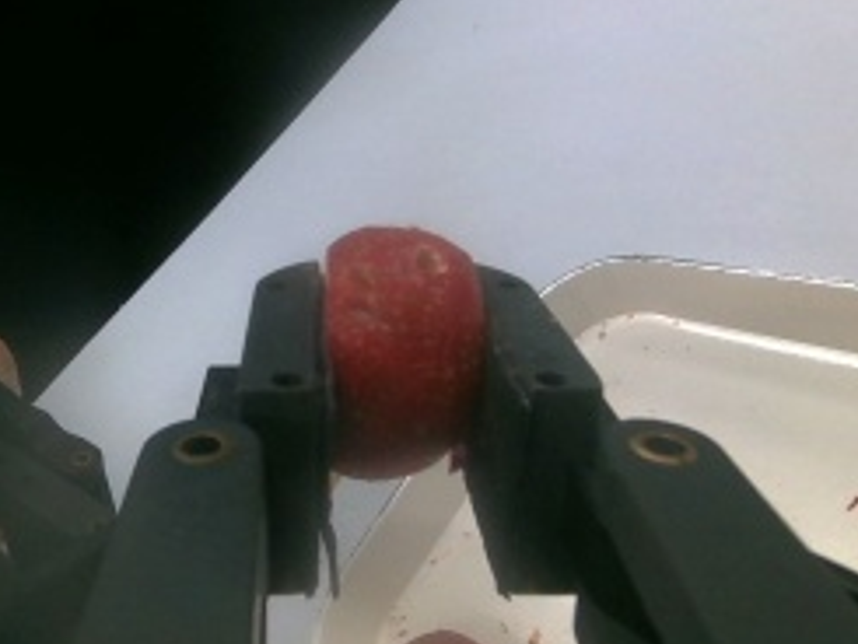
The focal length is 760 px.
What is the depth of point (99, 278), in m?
1.067
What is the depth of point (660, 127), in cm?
28.1
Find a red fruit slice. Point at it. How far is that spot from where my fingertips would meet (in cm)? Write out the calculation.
Where the fingertips would meet: pixel (378, 323), depth ≈ 11.2 cm
Red fruit slice: pixel (404, 292), depth ≈ 8.9 cm
Ahead = object depth − fingertip depth = 8.9 − 11.2 = -2.3 cm
Right of the fingertips ≈ 0.1 cm
Down from the fingertips ≈ -0.5 cm
Distance = √(ahead² + right² + down²) = √((-2.3)² + 0.1² + (-0.5)²) = 2.4 cm
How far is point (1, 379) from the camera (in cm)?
20.7
